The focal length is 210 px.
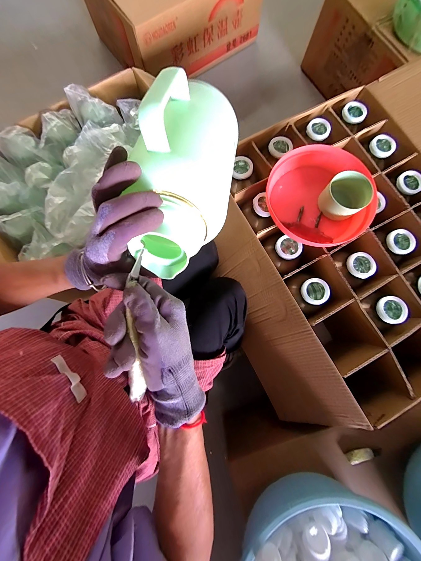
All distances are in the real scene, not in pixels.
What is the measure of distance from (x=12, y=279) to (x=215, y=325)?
0.32m

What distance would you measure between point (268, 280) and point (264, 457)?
486 millimetres

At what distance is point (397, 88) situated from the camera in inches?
20.91

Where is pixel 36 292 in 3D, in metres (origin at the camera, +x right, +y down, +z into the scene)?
(-0.234, 0.016, 0.277)

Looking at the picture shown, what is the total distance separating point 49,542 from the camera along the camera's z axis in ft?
0.49

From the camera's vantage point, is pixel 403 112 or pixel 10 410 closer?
pixel 10 410

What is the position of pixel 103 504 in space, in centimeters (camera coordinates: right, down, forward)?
(-9.8, 20.6, 18.9)

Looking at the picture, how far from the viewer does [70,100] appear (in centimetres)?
66.6

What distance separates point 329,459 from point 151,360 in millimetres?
628

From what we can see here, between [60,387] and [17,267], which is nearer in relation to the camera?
[60,387]

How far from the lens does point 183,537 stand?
218mm

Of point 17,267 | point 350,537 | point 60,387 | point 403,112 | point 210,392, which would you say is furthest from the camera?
point 210,392

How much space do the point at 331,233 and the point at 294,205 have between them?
4.21 inches

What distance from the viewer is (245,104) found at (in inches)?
39.50

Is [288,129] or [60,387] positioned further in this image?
[288,129]

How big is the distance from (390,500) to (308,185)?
2.476ft

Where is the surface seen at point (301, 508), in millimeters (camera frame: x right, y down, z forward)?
(179, 446, 403)

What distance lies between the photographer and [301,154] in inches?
18.89

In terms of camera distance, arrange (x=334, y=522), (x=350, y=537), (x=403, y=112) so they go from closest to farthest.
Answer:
(x=334, y=522), (x=350, y=537), (x=403, y=112)

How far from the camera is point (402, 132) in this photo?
1.734 ft

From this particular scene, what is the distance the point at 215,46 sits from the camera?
3.305 feet

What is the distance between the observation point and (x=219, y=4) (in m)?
0.86

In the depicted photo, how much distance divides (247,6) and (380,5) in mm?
545
